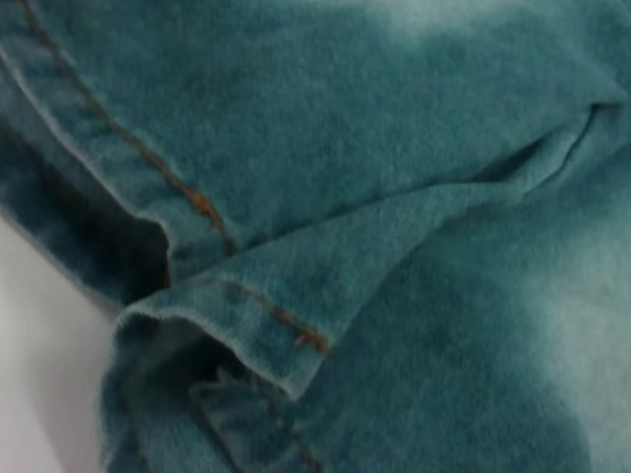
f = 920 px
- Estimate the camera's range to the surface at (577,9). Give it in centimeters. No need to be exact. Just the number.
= 34
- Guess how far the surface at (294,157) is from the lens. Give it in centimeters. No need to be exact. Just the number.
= 24
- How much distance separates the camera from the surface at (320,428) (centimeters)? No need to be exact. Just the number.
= 22
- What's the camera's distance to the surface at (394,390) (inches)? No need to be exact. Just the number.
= 9
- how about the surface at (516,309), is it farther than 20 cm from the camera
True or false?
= True.
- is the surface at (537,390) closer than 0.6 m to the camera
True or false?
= True.
